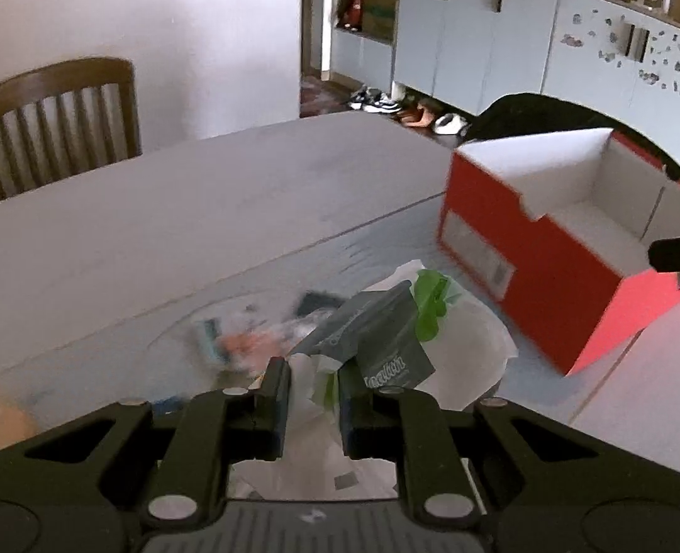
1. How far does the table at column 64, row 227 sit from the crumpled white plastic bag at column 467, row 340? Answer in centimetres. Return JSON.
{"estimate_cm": 47.5}
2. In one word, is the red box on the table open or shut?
Open
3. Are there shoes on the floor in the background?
Yes, there are.
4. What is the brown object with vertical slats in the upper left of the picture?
It is the backrest of a wooden chair.
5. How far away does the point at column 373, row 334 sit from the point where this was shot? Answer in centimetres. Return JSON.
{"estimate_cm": 15.2}
